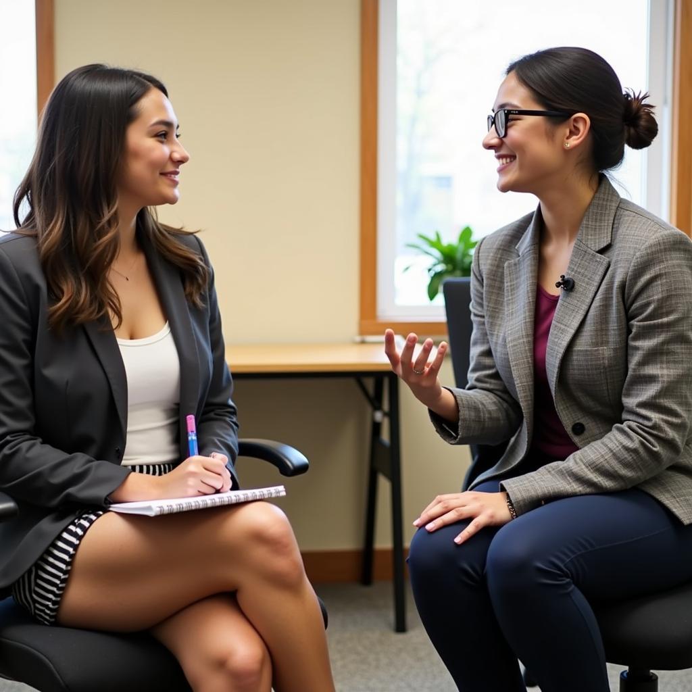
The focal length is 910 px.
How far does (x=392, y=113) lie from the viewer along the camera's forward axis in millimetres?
3096

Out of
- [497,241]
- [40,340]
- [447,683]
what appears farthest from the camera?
[447,683]

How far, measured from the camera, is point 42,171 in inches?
65.3

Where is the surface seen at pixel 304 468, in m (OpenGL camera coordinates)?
(-0.08, -0.22, -1.65)

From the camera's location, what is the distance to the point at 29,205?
1.69 metres

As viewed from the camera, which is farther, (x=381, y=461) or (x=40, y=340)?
(x=381, y=461)

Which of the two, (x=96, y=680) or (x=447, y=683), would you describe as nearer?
(x=96, y=680)

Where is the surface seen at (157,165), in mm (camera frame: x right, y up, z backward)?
(-351, 337, -1692)

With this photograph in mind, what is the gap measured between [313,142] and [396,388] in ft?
3.01

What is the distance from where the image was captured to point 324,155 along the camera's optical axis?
304 cm

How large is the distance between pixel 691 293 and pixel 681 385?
157 millimetres

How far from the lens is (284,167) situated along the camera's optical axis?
3.03m

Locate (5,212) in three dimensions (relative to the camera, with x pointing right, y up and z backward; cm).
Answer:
(-116, 45, -309)

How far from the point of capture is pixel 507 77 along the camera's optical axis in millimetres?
1753

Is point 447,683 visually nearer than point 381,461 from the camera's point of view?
Yes

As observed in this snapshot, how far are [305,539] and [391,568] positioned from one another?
0.32 meters

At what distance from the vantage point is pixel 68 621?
140 cm

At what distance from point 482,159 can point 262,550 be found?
6.94ft

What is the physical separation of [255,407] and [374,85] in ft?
3.77

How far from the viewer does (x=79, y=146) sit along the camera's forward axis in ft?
5.35

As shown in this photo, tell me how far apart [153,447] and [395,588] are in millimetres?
1299

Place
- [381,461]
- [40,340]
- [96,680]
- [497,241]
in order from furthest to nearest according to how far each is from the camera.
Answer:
1. [381,461]
2. [497,241]
3. [40,340]
4. [96,680]

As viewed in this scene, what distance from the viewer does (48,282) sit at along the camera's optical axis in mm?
1579
